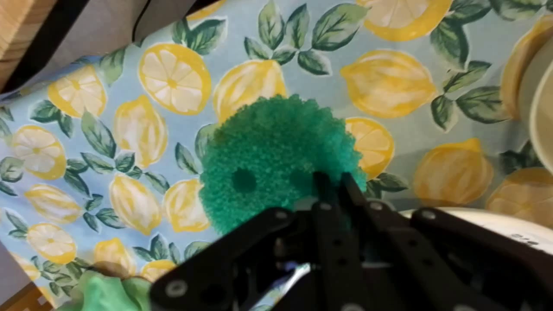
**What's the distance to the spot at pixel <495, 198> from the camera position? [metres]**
about 0.326 metres

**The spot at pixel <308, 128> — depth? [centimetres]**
about 17.3 centimetres

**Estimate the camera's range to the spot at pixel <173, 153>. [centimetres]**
about 37.3 centimetres

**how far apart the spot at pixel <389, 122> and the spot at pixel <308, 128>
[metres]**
about 0.171 metres

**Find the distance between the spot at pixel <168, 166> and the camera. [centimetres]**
about 38.2 centimetres

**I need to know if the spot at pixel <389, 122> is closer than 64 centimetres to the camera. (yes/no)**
yes

